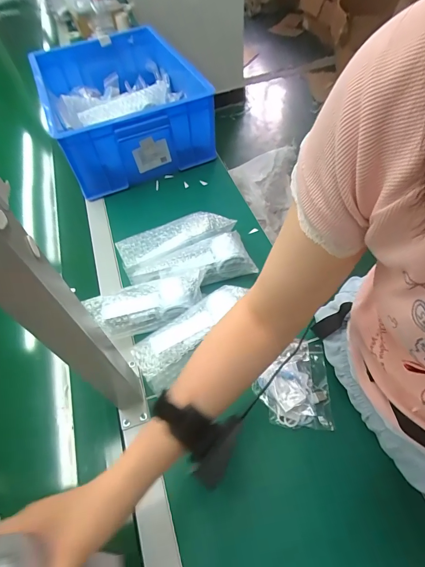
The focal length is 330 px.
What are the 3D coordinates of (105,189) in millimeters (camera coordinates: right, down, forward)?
(-240, -210, 745)

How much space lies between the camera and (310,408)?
0.446 meters

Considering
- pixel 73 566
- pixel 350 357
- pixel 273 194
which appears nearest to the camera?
pixel 73 566

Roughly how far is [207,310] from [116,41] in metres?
0.833

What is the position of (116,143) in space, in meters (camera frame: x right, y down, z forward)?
(-0.197, -0.286, 0.677)

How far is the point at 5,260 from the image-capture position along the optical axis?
0.225 m

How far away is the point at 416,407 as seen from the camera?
0.295 metres

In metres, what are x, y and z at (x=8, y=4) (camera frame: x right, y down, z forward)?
(-0.872, -1.191, 1.412)

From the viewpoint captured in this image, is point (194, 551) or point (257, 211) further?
point (257, 211)

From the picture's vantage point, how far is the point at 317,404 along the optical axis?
46.5 centimetres

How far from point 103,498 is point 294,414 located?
0.271 metres

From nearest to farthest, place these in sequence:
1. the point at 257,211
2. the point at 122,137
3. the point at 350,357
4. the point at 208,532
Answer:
1. the point at 350,357
2. the point at 208,532
3. the point at 122,137
4. the point at 257,211

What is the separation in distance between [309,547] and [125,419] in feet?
0.942

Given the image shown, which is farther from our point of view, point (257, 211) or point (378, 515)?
point (257, 211)

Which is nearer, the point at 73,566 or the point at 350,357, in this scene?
the point at 73,566

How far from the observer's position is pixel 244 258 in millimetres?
569

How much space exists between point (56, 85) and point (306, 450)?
3.377ft

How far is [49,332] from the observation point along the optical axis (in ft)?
0.939

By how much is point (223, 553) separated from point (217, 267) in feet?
1.307

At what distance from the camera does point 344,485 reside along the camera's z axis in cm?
43.6

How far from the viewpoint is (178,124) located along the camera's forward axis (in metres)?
0.708

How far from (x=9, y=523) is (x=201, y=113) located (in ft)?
2.414

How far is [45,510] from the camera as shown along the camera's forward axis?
0.263 meters
